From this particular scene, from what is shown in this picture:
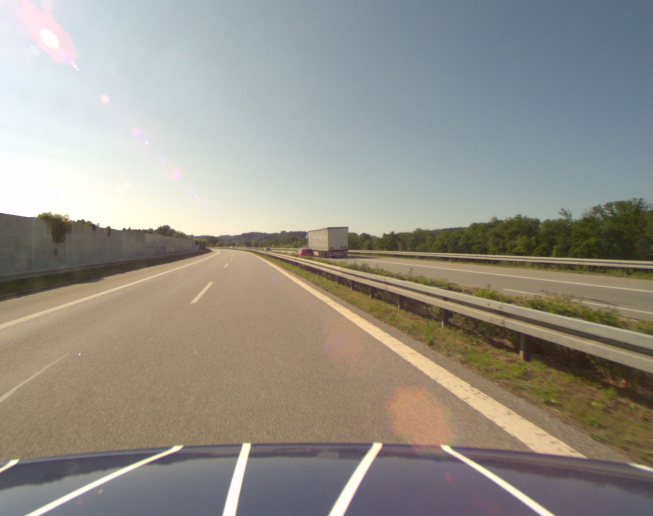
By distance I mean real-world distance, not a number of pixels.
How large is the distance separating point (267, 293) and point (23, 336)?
7.51 metres

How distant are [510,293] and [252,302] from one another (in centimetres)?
982

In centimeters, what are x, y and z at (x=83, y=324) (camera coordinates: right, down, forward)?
(-557, 153, 792)

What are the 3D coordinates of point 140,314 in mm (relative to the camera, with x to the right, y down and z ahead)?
(-4763, 1451, 9103)

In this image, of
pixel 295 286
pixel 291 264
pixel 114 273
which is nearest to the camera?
pixel 295 286

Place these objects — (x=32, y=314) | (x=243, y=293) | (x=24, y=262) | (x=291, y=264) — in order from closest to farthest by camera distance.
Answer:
1. (x=32, y=314)
2. (x=243, y=293)
3. (x=24, y=262)
4. (x=291, y=264)

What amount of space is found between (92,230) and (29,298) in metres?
15.0

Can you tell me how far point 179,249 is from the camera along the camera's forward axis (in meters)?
63.7

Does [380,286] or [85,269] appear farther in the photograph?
[85,269]

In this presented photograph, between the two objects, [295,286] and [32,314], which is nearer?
[32,314]

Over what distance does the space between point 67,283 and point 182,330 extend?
1277 cm

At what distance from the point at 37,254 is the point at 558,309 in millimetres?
21960

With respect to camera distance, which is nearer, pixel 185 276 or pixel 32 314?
pixel 32 314

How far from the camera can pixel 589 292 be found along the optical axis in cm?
1579

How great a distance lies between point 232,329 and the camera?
7606 mm

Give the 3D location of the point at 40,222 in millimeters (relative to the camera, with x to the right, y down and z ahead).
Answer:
(-15178, -1853, 17792)

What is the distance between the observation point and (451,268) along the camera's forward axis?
29.0 m

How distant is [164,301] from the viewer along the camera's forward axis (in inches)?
446

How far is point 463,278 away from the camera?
853 inches

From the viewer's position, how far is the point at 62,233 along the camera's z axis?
65.5ft

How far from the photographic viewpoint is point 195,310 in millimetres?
9754

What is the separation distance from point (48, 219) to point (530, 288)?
23179 millimetres

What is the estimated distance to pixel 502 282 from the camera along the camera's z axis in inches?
764
